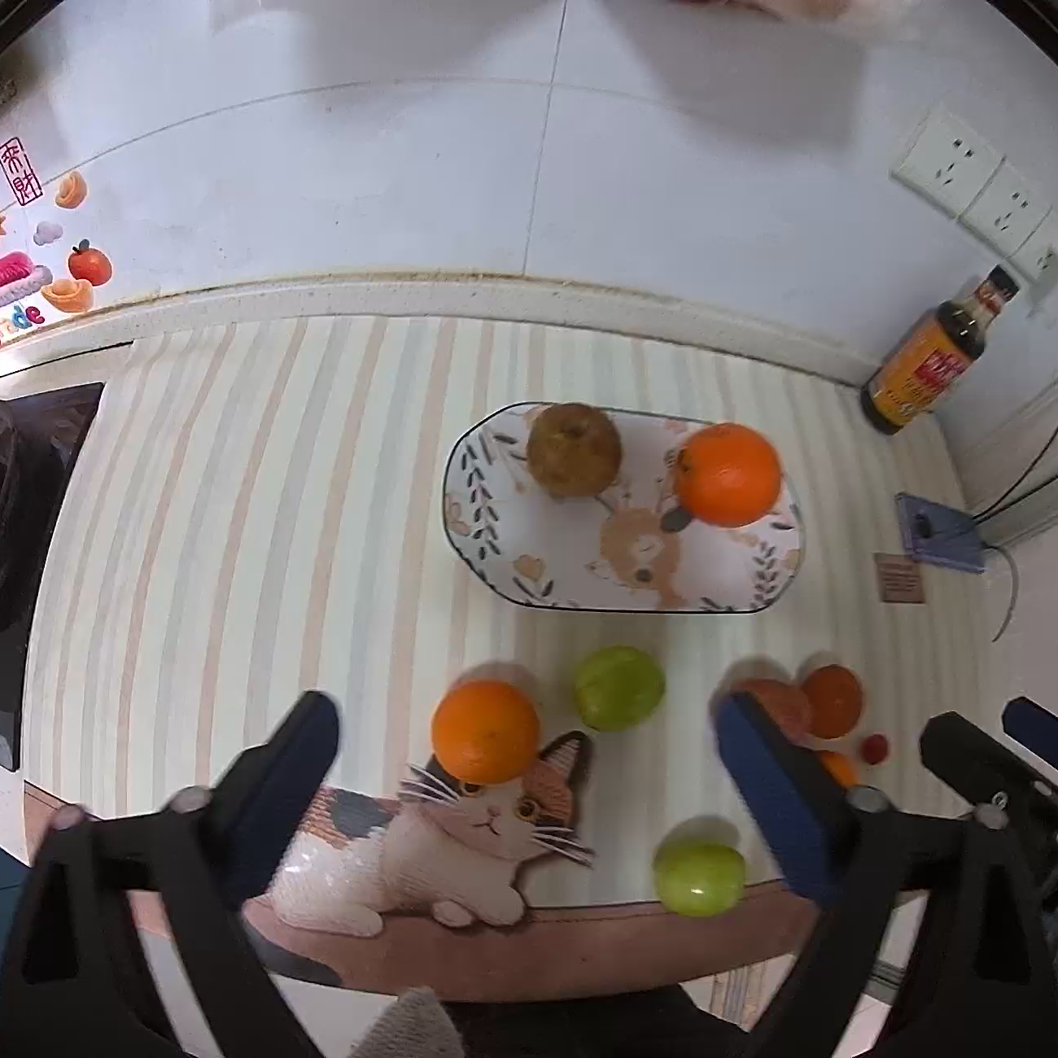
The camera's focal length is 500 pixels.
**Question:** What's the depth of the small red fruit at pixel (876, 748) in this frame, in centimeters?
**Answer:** 31.0 cm

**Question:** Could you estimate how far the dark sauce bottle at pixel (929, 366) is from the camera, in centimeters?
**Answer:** 34.1 cm

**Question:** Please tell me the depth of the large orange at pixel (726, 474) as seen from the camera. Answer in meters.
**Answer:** 0.308 m

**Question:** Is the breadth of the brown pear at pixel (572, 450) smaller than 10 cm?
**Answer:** Yes

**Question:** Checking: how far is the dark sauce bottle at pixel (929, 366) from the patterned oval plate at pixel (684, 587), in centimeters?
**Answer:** 34.4 cm

